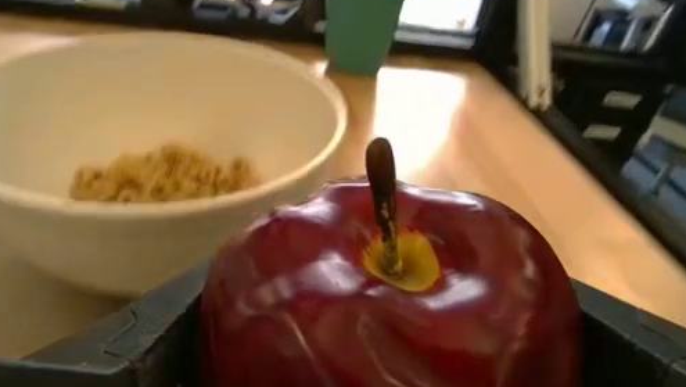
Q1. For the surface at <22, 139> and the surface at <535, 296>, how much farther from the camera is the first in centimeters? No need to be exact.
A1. approx. 12cm

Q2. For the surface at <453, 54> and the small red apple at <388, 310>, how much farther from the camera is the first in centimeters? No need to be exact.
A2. approx. 47cm

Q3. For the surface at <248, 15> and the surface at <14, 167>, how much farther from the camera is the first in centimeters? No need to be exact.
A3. approx. 30cm

